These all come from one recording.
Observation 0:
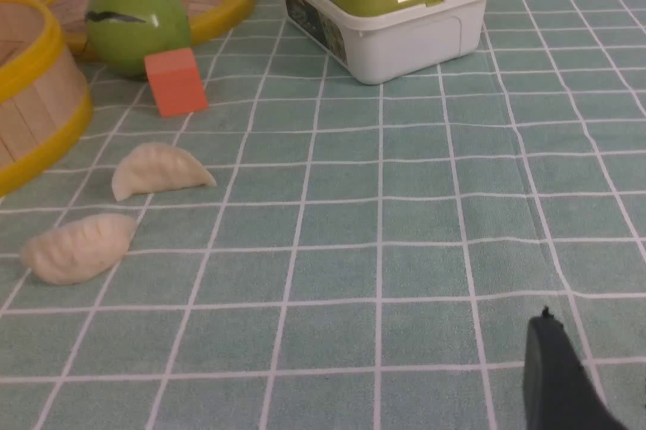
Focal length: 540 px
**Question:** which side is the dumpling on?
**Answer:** left

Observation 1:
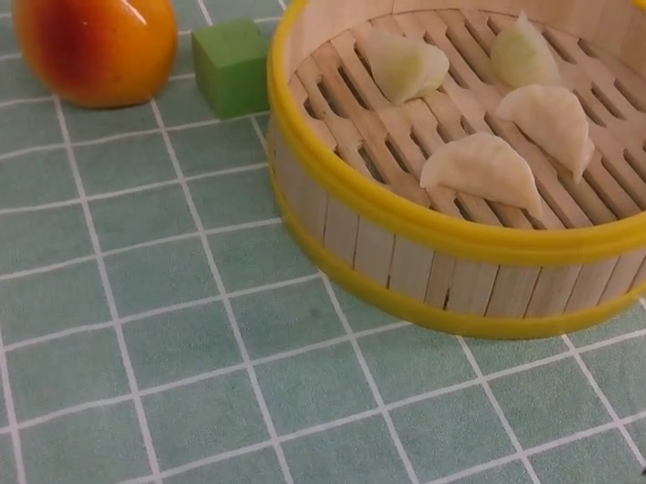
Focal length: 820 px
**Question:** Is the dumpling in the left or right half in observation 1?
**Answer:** right

